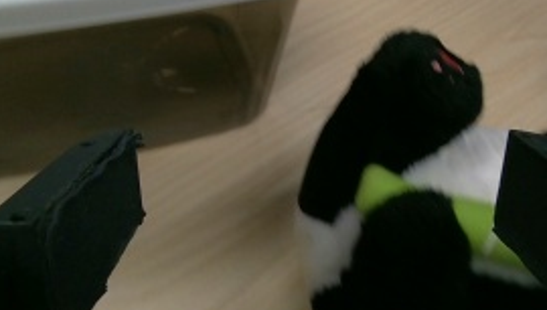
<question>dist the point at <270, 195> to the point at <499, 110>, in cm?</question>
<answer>19.3 centimeters</answer>
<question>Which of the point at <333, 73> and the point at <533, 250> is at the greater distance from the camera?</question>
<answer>the point at <333, 73></answer>
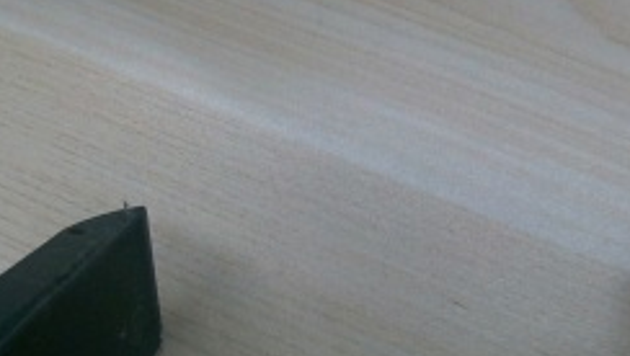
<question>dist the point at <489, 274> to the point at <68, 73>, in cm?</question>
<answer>10.1 centimeters</answer>
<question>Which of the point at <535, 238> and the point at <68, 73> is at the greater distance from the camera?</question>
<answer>the point at <68, 73></answer>
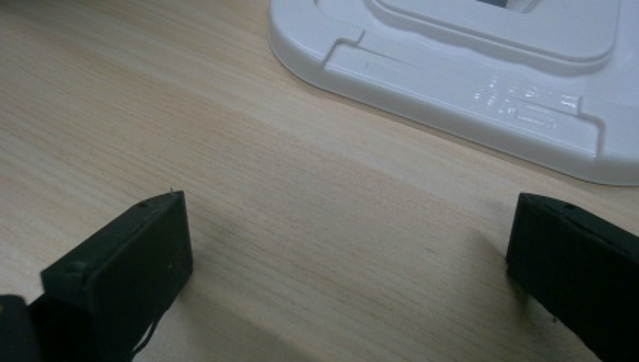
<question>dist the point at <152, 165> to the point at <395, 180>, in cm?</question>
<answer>8.4 centimeters</answer>
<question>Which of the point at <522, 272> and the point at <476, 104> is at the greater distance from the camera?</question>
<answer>the point at <476, 104></answer>
